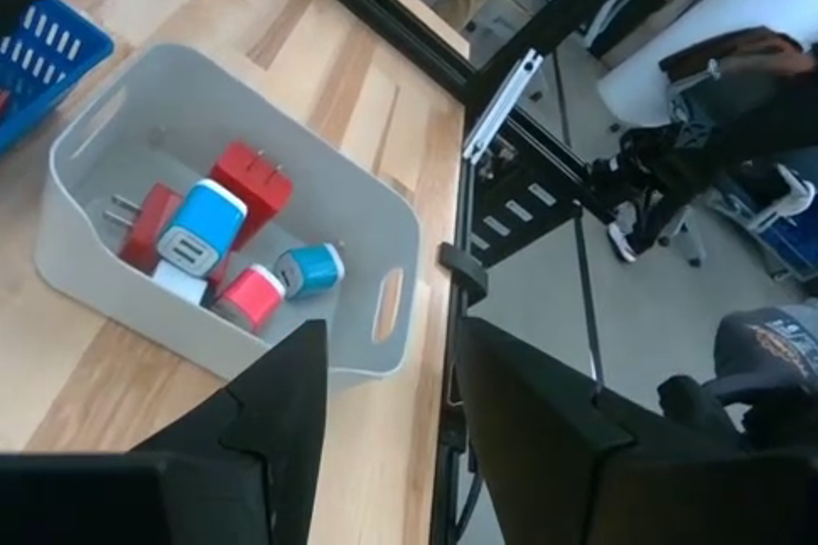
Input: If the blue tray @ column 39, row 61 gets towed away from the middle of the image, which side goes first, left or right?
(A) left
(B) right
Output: A
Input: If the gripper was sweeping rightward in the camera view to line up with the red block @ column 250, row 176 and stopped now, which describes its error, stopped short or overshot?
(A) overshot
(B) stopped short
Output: A
